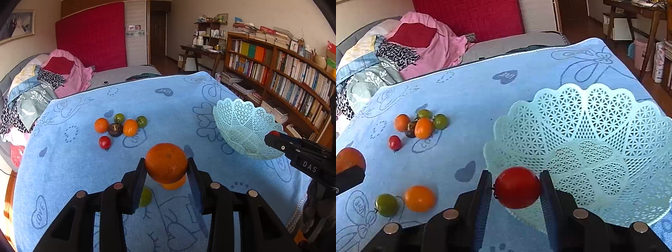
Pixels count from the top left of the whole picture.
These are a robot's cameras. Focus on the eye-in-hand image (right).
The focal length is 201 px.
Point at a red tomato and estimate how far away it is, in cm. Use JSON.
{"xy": [518, 187], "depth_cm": 11.0}
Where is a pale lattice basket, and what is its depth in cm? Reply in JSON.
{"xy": [597, 148], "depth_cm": 24.7}
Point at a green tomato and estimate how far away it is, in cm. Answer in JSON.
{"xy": [387, 205], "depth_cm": 22.5}
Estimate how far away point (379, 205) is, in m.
0.221
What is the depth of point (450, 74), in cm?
59.2
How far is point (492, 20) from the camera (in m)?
2.845
